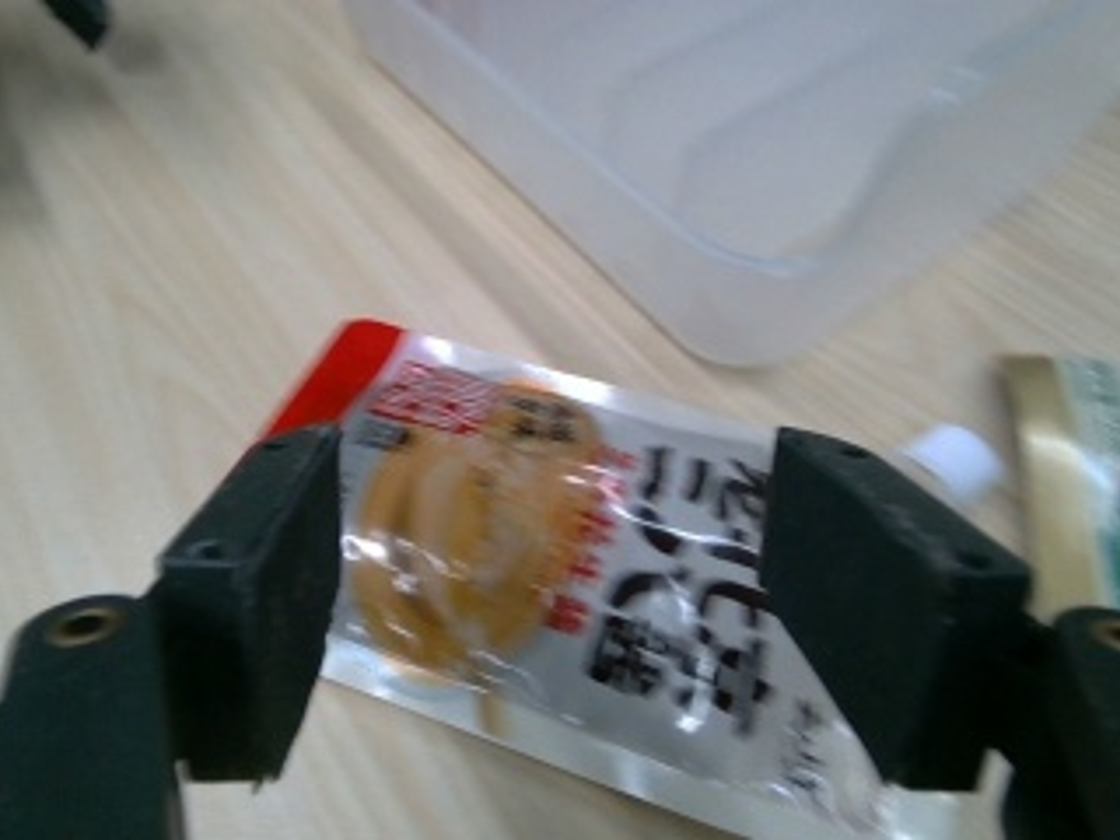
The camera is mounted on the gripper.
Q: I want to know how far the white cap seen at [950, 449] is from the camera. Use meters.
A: Close to 0.165 meters.
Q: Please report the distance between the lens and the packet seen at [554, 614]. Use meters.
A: The packet seen at [554, 614] sits about 0.158 meters away.
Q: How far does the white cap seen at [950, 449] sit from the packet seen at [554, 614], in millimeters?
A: Best guess: 94 millimeters.
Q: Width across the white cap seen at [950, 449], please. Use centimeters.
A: That'd be about 1.8 centimeters.
